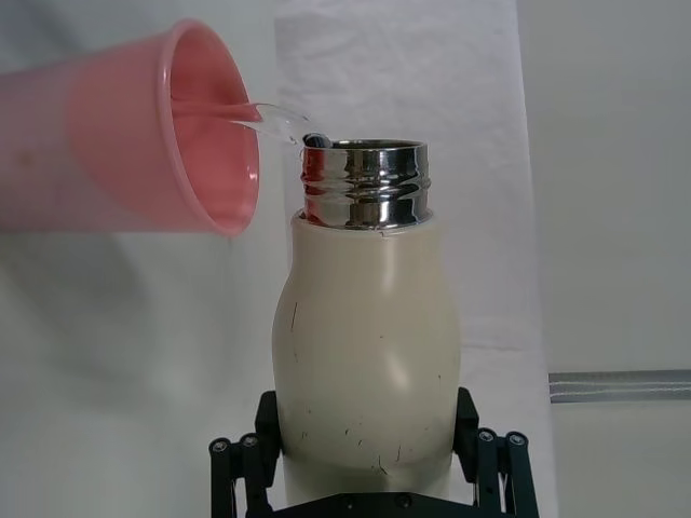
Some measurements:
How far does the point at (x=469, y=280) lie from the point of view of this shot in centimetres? It's roughly 53.5 cm from the lens.
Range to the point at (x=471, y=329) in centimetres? The point at (x=471, y=329) sits about 53.3 cm away.
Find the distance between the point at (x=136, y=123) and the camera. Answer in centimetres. 11.0 cm.
